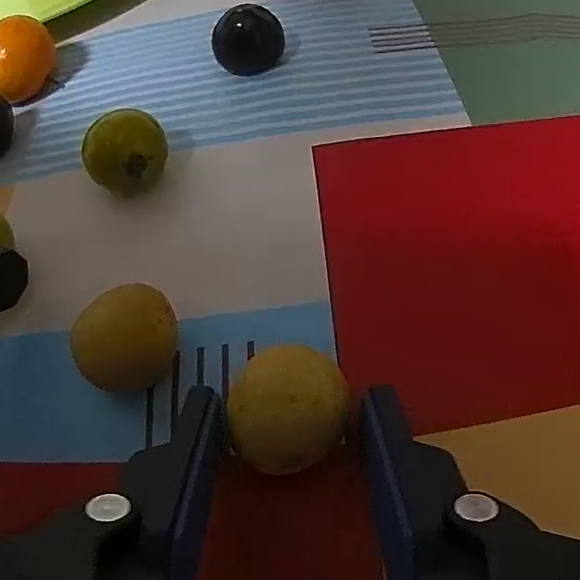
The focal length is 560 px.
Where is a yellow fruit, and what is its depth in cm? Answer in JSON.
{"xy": [286, 407], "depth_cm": 10.5}
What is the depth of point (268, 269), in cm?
15.7
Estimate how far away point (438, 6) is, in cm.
23.1
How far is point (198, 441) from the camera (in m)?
0.098
